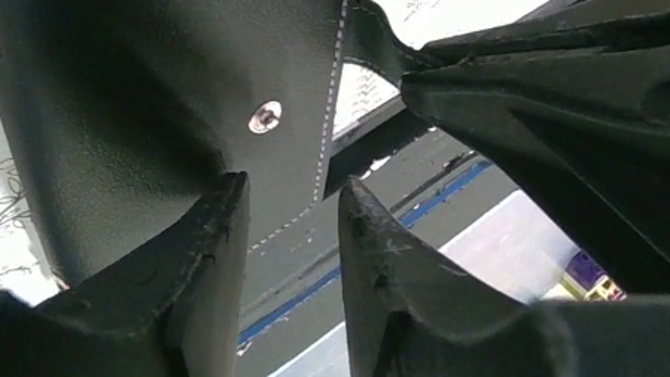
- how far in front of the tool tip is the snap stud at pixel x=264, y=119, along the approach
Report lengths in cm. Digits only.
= 1
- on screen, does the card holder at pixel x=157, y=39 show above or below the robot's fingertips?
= Above
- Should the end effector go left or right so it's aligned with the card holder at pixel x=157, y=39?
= left
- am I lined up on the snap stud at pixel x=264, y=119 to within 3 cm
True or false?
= True
